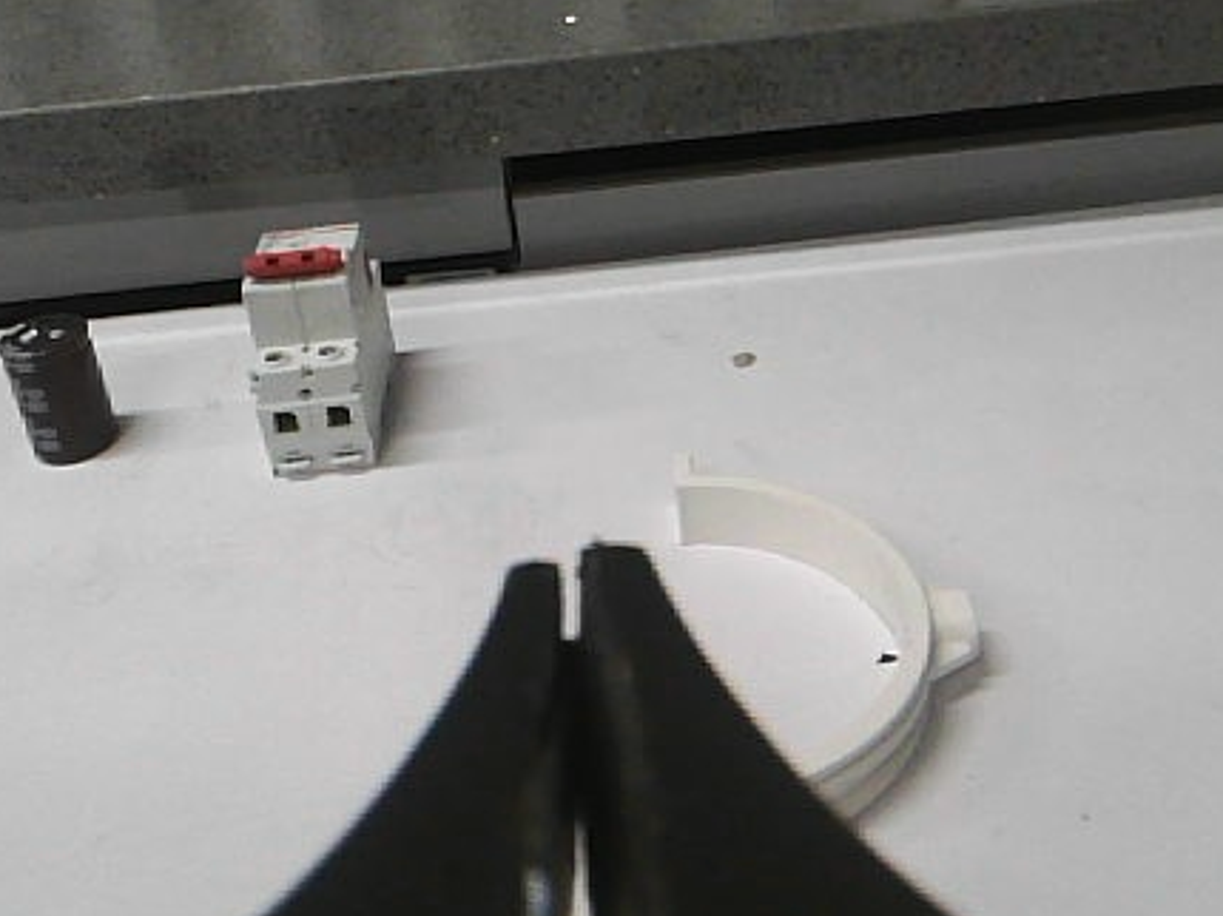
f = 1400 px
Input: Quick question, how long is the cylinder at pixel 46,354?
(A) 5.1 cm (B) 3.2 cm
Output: A
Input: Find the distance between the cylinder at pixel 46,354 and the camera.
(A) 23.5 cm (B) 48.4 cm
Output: B
